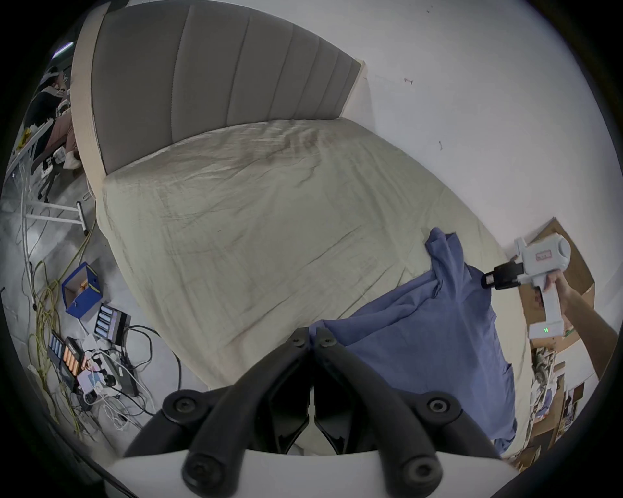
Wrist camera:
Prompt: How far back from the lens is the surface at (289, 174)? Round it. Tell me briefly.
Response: 0.33 meters from the camera.

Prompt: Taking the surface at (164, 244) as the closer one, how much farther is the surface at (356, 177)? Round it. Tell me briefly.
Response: Something like 0.24 meters.

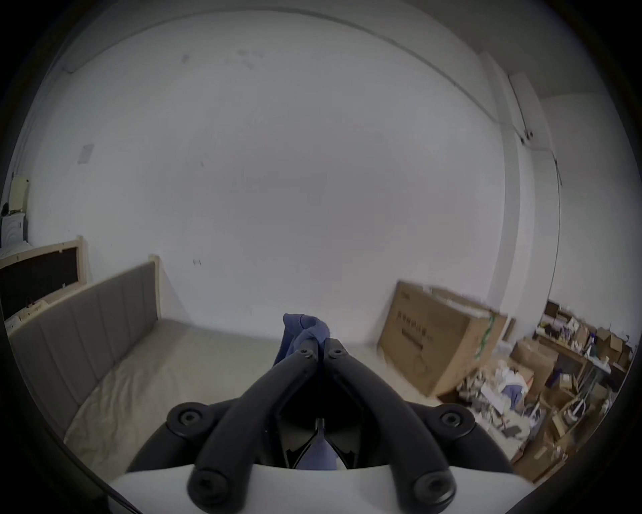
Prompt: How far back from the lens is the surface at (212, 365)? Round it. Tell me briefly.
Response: 0.68 meters from the camera.

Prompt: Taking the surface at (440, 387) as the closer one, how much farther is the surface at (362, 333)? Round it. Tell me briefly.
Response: Something like 0.53 meters.

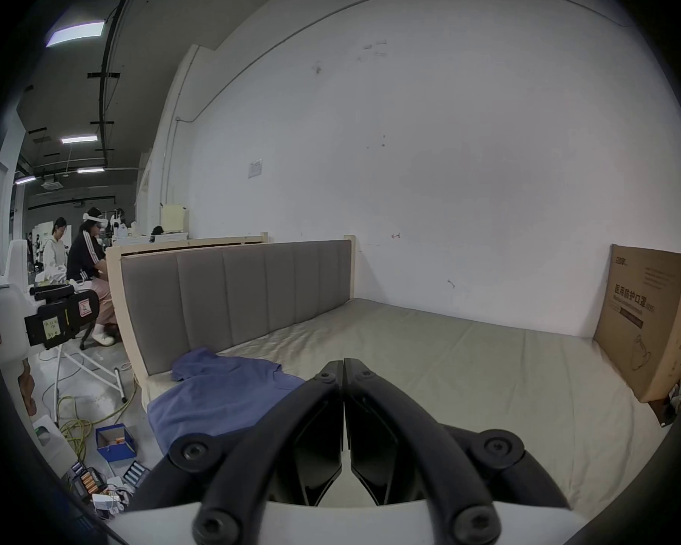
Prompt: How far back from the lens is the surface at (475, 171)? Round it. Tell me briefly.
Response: 0.85 meters from the camera.

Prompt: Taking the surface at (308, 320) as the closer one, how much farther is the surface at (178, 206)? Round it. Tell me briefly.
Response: Something like 1.87 meters.

